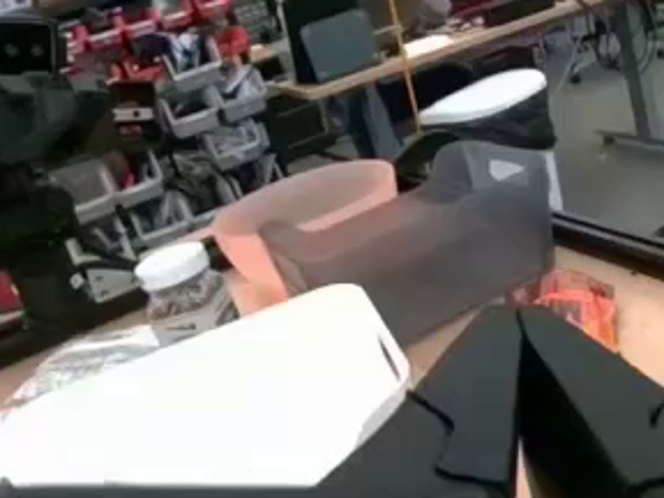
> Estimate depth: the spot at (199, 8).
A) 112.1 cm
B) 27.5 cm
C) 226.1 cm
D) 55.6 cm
C)
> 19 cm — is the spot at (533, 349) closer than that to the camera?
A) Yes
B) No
A)
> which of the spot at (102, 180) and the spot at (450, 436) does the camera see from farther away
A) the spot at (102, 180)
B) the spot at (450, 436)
A)
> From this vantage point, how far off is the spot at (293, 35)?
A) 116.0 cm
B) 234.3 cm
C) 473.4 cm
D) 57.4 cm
B)
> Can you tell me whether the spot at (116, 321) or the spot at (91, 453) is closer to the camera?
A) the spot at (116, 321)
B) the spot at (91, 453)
B)
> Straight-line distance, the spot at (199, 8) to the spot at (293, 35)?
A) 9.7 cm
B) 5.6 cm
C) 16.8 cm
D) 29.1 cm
D)
